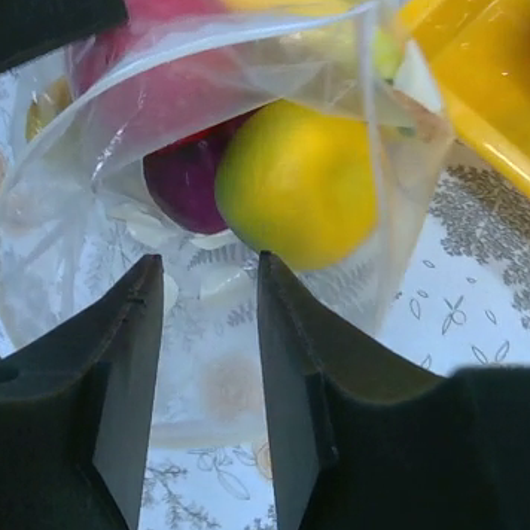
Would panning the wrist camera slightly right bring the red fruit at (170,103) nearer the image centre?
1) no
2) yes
1
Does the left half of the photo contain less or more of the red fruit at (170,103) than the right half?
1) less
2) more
2
